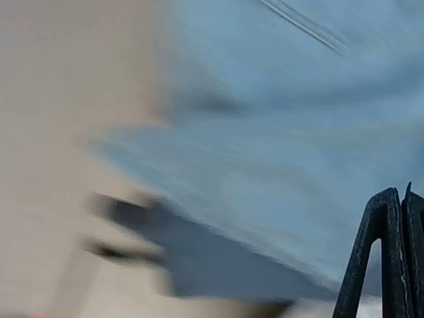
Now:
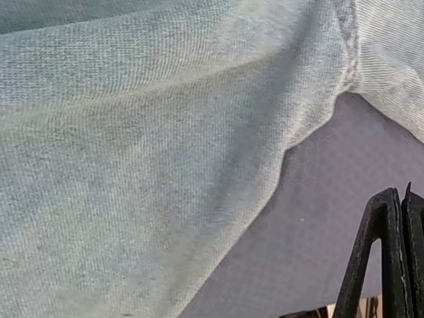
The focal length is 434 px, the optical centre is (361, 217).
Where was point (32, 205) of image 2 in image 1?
[337, 173]
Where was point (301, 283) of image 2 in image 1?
out of view
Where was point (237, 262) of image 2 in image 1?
hidden
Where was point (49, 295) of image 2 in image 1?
[331, 219]
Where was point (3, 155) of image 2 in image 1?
[334, 150]
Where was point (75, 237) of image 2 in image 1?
[347, 192]
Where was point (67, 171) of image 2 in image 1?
[352, 161]
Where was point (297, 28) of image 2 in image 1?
out of view
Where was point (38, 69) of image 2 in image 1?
[363, 113]
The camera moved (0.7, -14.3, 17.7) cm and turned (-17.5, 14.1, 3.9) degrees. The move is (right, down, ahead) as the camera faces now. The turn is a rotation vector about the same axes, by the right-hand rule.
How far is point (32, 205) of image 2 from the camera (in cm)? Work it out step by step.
Match in image 1: (337, 173)
Lens distortion: small
Corrected for the turn = (337, 173) rotated by (17.5, -14.1, -3.9) degrees = (210, 30)
Shift in x = 210 - 32 = 178 px
Pixels from centre = 210 - 361 = -151 px
Depth = (focal length × move right - pixels from centre × move ahead) / shift = (434 × 0.7 - (-151) × 17.7) / 178 = (303.8 - (-2672.7)) / 178 = 2976.5 / 178 = 16.7 cm
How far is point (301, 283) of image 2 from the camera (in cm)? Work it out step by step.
Match in image 1: out of view, so can't triangulate
Depth ≈ 29.6 cm
